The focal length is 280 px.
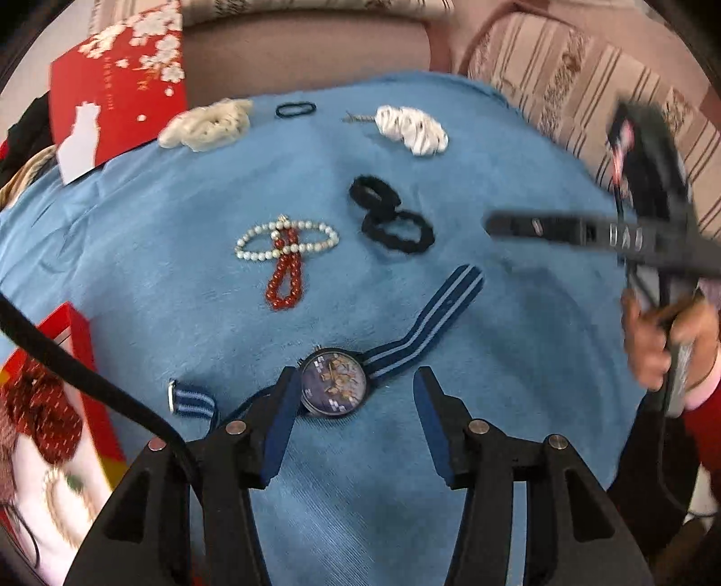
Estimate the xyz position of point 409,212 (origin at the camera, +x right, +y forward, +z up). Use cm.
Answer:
(4.3, 22.3, 7.5)

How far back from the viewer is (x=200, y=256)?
182mm

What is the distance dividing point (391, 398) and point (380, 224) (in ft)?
0.441

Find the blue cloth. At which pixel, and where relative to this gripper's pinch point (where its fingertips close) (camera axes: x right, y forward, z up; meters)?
(519, 325), offset (0.124, 0.057, 0.017)

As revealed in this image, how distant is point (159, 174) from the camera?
0.224 m

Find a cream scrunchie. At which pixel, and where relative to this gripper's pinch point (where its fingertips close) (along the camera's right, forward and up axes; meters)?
(208, 125), offset (-0.179, 0.114, 0.245)

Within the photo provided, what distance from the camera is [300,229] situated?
206mm

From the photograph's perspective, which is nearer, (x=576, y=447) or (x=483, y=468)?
(x=483, y=468)

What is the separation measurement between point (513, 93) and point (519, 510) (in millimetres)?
768

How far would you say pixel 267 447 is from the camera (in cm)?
7.0

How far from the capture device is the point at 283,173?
23.3 centimetres

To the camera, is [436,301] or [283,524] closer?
[283,524]

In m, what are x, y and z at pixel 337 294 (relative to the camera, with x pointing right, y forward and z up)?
(-0.014, 0.183, 0.005)

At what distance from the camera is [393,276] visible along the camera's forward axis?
0.645 ft

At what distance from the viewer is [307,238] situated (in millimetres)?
203

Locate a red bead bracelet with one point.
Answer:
[285, 278]

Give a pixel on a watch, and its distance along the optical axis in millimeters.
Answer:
(334, 384), 142 millimeters

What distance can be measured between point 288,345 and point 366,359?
0.047 metres

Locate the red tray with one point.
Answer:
(93, 412)

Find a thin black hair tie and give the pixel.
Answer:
(296,109)

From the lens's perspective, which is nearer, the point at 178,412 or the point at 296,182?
the point at 178,412

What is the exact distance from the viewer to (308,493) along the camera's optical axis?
0.388 ft

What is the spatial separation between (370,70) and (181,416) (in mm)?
645
